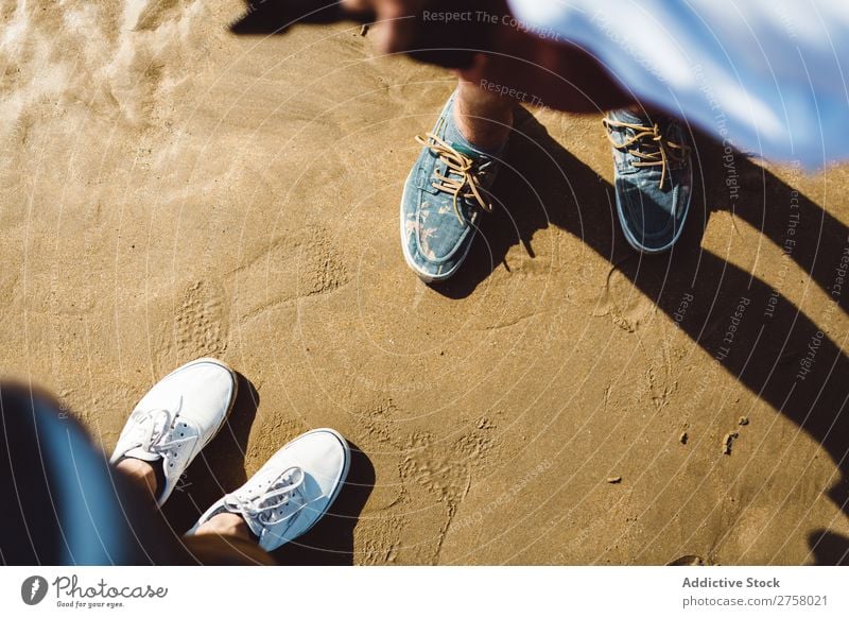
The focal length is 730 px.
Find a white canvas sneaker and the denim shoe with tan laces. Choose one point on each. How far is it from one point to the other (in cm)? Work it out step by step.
White canvas sneaker: pixel (289, 488), depth ~ 99.2 cm
Denim shoe with tan laces: pixel (445, 199), depth ~ 100.3 cm
Gap in the image plane ~ 45.1 cm
Depth gap = 100.3 - 99.2 = 1.1 cm
Total distance = sqrt(gap in the image plane**2 + depth gap**2) = sqrt(45.1**2 + 1.1**2) = 45.1 cm
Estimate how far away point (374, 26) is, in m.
1.026
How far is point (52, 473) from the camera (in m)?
0.997
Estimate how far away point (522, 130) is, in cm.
102.6
